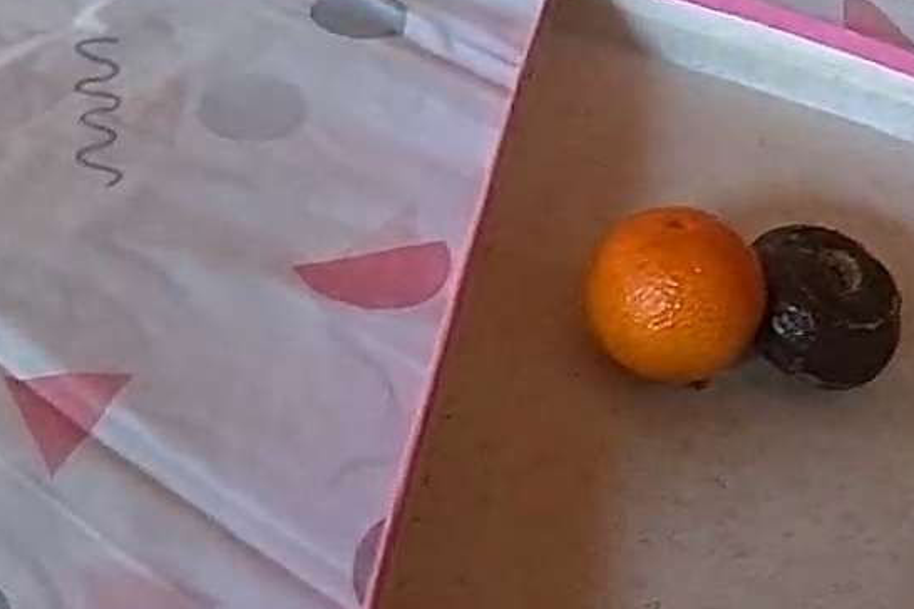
Knock the orange seen at [675, 283] into the near-black fruit seen at [832, 305]: which way does the near-black fruit seen at [832, 305] go on camera, right or left? right
Keeping the orange seen at [675, 283] visible while masking the near-black fruit seen at [832, 305], from which side of the image should a card slide in: right or left? right
